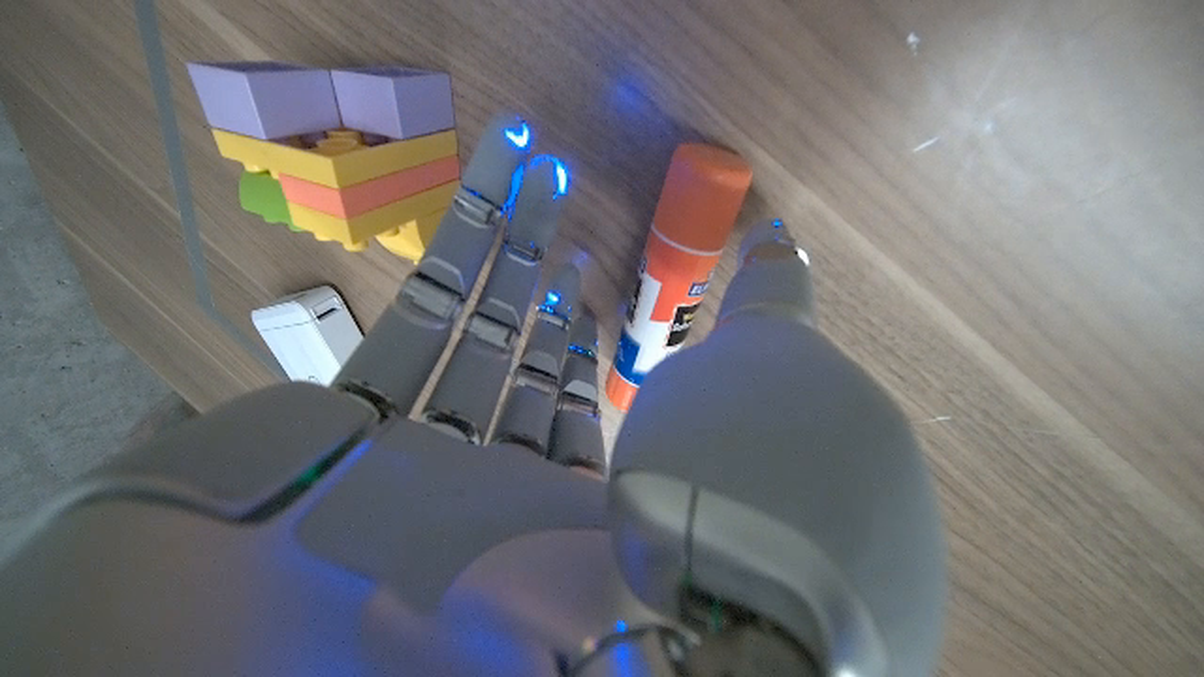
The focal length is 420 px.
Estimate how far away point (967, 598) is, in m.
0.190
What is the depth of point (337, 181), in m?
0.144
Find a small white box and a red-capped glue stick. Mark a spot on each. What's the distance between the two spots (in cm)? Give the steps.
Small white box: pixel (307, 328), depth: about 26.7 cm
Red-capped glue stick: pixel (708, 179), depth: about 13.3 cm
Offset across the image: about 22.3 cm
Depth offset = 26.7 - 13.3 = 13.4 cm
Total distance = sqrt(offset across the image^2 + depth offset^2) = sqrt(22.3^2 + 13.4^2) = 26.0 cm
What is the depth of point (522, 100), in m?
0.167
